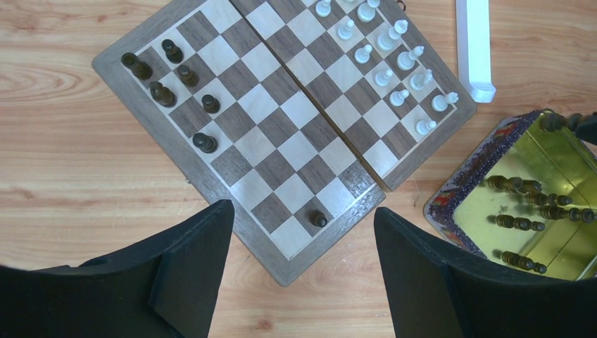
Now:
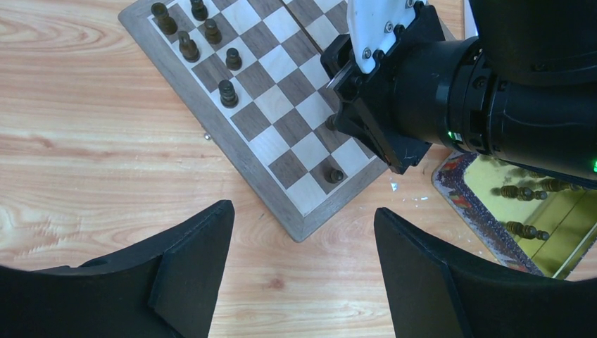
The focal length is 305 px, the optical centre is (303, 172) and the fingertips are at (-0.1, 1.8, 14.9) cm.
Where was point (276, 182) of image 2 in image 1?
[259, 227]
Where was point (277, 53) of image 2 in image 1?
[257, 93]
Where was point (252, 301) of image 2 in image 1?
out of view
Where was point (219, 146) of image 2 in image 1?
[199, 192]
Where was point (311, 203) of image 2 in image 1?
[296, 247]
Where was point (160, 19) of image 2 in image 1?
[132, 68]
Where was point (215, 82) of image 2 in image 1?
[193, 126]
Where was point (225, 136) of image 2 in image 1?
[205, 182]
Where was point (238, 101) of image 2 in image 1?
[217, 146]
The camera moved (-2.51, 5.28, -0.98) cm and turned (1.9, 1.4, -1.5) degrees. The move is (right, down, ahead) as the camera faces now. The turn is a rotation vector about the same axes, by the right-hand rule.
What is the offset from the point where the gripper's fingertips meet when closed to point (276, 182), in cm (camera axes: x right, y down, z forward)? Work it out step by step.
Same point in image 1: (259, 227)
Lens distortion: small
Corrected for the turn = (259, 227) rotated by (-1.9, -1.4, 1.5) degrees = (249, 236)
Parallax in y = 236 - 182 = 54 px
Pixels from centre = 236 - 172 = 64 px
Depth = (focal length * move down - pixels from centre * move ahead) / parallax = (305 * 5.28 - 64 * (-0.98)) / 54 = (1610.4 - (-62.72)) / 54 = 1673.12 / 54 = 31.0 cm
Right of the camera = (x - centre x) * depth / focal length = (276 - 303) * 31.0 / 305 = -2.7 cm
Down from the camera = (y - centre y) * depth / focal length = (182 - 172) * 31.0 / 305 = 1.0 cm
From the fingertips = (right, down, depth) - fingertips = (-2.7, 1.0, 31.0) - (-0.1, 1.8, 14.9) = (-2.6, -0.8, 16.1) cm
Between the fingers? no
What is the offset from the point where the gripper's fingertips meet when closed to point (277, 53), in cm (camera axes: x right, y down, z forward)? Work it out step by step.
Same point in image 1: (257, 93)
Lens distortion: small
Corrected for the turn = (257, 93) rotated by (-1.9, -1.4, 1.5) degrees = (252, 102)
Parallax in y = 102 - 53 = 49 px
Pixels from centre = 102 - 172 = -70 px
Depth = (focal length * move down - pixels from centre * move ahead) / parallax = (305 * 5.28 - (-70) * (-0.98)) / 49 = (1610.4 - 68.6) / 49 = 1541.8 / 49 = 31.5 cm
Right of the camera = (x - centre x) * depth / focal length = (277 - 303) * 31.5 / 305 = -2.7 cm
Down from the camera = (y - centre y) * depth / focal length = (53 - 172) * 31.5 / 305 = -12.3 cm
From the fingertips = (right, down, depth) - fingertips = (-2.7, -12.3, 31.5) - (-0.1, 1.8, 14.9) = (-2.6, -14.1, 16.6) cm
Between the fingers? no
